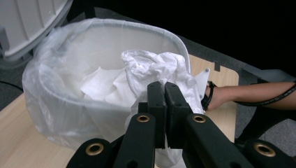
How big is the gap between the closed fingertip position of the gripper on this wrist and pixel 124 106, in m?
0.072

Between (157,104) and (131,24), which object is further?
(131,24)

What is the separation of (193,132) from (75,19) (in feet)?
7.052

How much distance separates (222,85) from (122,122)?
46.3 centimetres

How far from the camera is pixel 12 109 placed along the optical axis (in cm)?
40.5

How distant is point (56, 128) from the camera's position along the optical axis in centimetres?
18.3

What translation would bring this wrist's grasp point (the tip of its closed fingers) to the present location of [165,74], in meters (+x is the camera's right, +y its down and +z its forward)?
(0.005, -0.015, 0.013)

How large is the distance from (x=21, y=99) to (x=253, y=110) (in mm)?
1515

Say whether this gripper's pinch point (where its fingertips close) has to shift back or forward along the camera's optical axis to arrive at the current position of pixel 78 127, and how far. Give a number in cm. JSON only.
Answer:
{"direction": "forward", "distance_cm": 7.2}

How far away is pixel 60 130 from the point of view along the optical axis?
18.4 cm

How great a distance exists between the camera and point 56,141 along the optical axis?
0.223 meters

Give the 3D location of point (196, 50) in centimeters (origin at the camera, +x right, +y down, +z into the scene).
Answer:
(51.4, -36.1, 160.4)

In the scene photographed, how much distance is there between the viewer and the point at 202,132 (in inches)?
2.42

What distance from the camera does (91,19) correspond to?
0.892 ft

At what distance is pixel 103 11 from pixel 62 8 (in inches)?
74.41

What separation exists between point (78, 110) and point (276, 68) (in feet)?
5.303

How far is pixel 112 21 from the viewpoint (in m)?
0.279

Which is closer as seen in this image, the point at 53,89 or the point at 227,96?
the point at 53,89

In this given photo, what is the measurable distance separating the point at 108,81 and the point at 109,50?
0.063m

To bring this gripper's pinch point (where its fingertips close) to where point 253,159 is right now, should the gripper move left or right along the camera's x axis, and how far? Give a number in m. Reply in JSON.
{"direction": "right", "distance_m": 0.028}

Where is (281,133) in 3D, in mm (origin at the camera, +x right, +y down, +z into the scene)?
(1040, 384, 1177)

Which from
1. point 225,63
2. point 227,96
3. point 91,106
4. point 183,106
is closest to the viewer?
point 183,106

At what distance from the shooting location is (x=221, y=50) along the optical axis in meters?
1.409

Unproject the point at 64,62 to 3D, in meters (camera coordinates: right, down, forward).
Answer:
(-0.124, -0.032, 0.225)

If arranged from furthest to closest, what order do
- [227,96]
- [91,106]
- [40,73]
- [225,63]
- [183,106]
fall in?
[225,63]
[227,96]
[40,73]
[91,106]
[183,106]

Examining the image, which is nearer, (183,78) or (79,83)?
(183,78)

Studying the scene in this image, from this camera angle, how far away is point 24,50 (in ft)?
0.575
